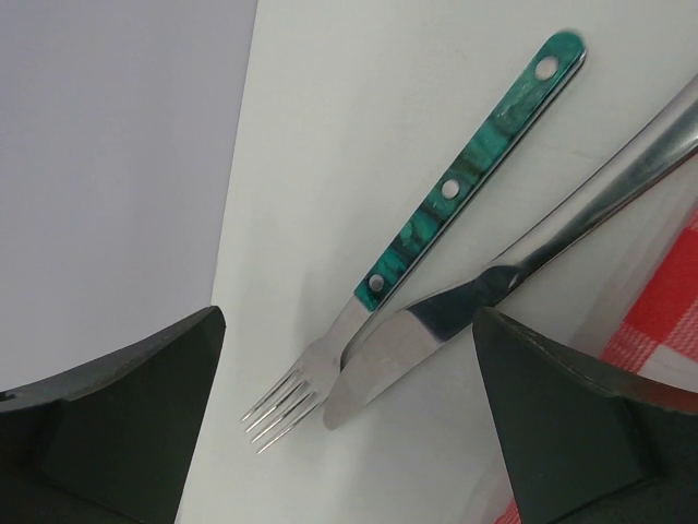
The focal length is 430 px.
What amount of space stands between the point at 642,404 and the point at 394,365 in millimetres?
117

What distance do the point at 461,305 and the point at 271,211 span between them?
0.11m

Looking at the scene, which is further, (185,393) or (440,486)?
(440,486)

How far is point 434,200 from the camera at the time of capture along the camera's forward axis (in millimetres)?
154

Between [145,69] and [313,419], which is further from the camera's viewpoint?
[313,419]

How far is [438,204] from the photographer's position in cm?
15.3

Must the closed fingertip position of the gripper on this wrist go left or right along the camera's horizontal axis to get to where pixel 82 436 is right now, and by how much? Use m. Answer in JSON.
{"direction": "left", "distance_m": 0.043}

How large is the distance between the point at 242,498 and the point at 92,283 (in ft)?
0.51

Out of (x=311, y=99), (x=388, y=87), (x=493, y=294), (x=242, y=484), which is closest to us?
(x=493, y=294)

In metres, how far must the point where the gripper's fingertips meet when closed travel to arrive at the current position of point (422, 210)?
0.05

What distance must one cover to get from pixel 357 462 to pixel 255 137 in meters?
0.17

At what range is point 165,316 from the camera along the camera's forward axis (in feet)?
0.79

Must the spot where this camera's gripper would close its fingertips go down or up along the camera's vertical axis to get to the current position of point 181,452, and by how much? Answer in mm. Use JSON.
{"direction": "down", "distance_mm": 32}

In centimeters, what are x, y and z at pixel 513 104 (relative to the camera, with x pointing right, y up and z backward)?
(5.6, 5.4, -13.5)

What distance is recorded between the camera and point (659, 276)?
0.375ft

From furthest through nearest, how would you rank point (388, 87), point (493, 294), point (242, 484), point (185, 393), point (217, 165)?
point (242, 484), point (217, 165), point (388, 87), point (493, 294), point (185, 393)

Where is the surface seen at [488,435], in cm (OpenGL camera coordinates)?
(5.5, -6.0, -15.7)

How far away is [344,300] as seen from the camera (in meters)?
0.20

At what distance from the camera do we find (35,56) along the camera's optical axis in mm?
164

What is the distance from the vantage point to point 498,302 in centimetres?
14.7

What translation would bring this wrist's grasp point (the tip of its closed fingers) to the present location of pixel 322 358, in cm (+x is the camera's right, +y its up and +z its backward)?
(-0.6, -2.4, -5.6)

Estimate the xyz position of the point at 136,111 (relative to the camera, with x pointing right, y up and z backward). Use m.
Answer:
(-0.090, 0.072, -0.192)

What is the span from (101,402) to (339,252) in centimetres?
12.7

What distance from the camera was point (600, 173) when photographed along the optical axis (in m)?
0.12

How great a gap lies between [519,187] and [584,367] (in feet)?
0.23

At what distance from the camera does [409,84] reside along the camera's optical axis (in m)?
0.17

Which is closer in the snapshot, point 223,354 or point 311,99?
point 311,99
